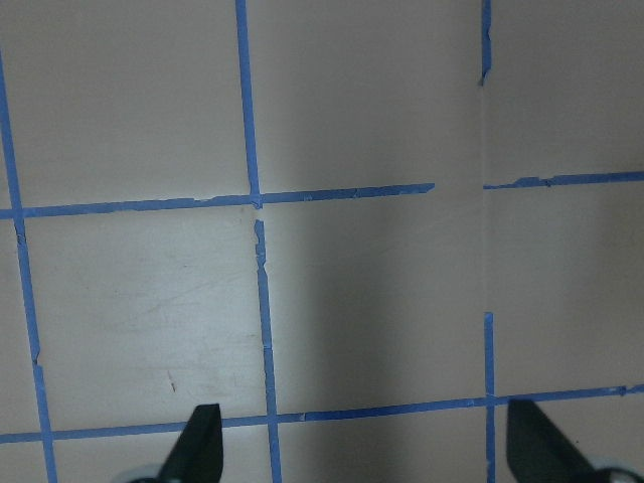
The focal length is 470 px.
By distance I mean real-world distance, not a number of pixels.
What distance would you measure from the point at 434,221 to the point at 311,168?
0.461ft

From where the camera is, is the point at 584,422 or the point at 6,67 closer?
the point at 6,67

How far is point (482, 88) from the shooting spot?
0.479 metres

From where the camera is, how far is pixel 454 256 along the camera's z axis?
0.498m

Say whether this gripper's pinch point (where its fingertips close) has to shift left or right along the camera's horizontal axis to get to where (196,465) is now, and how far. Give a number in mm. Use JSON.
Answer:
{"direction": "left", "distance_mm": 45}

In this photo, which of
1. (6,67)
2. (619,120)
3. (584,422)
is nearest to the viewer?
(6,67)

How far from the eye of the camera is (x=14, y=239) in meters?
0.472

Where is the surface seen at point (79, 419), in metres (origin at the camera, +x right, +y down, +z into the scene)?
(-0.262, 0.188, 0.497)

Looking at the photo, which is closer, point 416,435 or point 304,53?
point 304,53

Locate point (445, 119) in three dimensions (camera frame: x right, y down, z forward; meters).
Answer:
(0.124, -0.128, 0.480)

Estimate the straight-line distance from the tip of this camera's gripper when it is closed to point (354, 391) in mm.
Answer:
365

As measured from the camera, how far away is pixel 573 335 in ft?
1.692

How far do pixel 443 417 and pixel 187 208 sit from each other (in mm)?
358

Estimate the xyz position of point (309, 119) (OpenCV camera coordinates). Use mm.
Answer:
(-16, -126, 473)

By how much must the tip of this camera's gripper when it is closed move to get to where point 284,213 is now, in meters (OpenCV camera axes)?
(-0.054, -0.088, 0.323)

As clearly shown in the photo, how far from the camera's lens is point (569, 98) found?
48.4 cm

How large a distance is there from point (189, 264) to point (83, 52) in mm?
231

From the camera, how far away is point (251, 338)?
497 mm

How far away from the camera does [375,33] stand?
0.467m

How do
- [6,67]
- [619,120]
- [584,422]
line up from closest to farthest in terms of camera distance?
[6,67], [619,120], [584,422]

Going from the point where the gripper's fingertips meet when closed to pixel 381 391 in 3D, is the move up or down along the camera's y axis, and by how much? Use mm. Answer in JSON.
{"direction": "down", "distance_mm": 105}

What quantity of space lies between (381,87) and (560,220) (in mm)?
238

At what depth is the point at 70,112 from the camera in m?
0.460

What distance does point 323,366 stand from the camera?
1.656 ft

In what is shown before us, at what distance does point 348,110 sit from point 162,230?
0.744 feet

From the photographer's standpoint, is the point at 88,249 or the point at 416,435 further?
the point at 416,435
